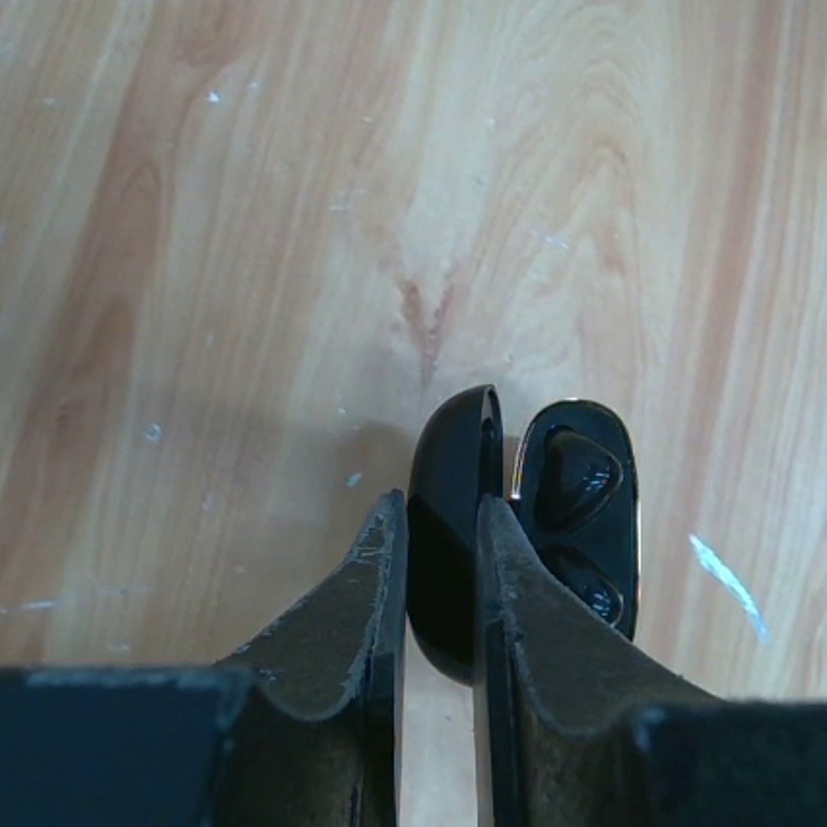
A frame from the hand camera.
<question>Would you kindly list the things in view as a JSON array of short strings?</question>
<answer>["black hinged case", "gripper jaws", "wood-grain surface"]</answer>
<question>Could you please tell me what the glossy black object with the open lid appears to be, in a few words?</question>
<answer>An earbud charging case</answer>
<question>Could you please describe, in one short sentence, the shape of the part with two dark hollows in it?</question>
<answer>It is an elongated oval with rounded ends.</answer>
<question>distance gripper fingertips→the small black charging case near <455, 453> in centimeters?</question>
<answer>about 1.3 cm</answer>
